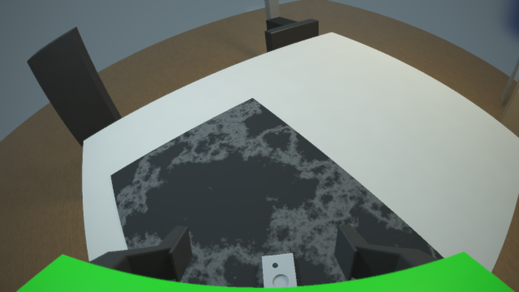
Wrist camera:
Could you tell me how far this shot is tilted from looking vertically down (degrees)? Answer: 44 deg
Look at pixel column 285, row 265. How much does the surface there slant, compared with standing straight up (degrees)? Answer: 90 deg
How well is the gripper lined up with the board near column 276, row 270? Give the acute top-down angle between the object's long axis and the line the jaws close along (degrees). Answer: 86 deg
